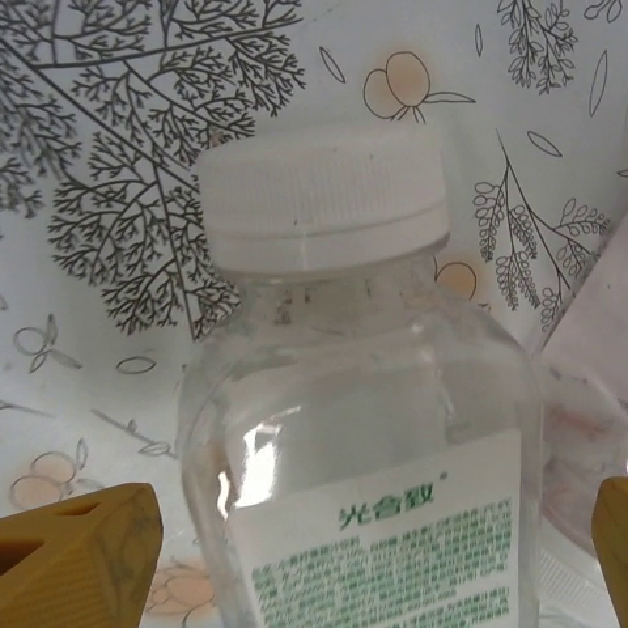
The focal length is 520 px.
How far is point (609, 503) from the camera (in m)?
0.088
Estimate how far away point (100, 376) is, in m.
0.109
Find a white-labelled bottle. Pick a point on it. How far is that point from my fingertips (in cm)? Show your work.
Where the fingertips would meet: at (376, 506), depth ≈ 9.3 cm
White-labelled bottle: at (357, 432), depth ≈ 8.2 cm
Forward = object depth - fingertip depth = 8.2 - 9.3 = -1.1 cm
Right of the fingertips ≈ -0.3 cm
Down from the fingertips ≈ -1.6 cm
Total distance = sqrt(forward^2 + right^2 + down^2) = sqrt((-1.1)^2 + (-0.3)^2 + (-1.6)^2) = 2.0 cm
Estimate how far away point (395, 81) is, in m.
0.106
